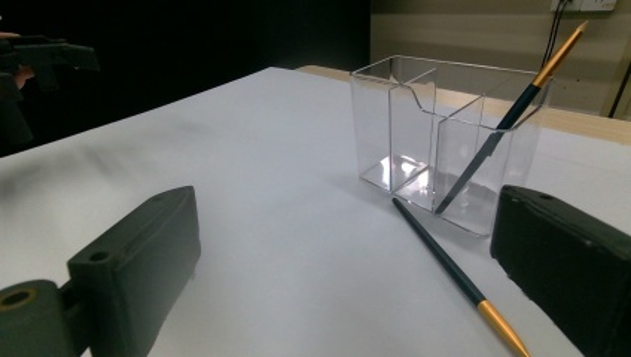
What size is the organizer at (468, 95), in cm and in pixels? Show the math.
Real size ≈ 12.8 cm
Edges: (356, 130), (531, 157)
Apparent size = √((531 − 356)² + (157 − 130)²) = 177 px
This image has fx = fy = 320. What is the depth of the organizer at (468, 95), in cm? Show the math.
Depth = focal length × real size / apparent size = 320 × 12.8 / 177 = 23.1 cm
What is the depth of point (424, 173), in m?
0.240
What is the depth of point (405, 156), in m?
0.248
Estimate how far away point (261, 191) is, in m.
0.317
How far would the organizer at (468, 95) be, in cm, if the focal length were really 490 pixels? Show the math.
Depth = focal length × real size / apparent size = 490 × 12.8 / 177 = 35.4 cm
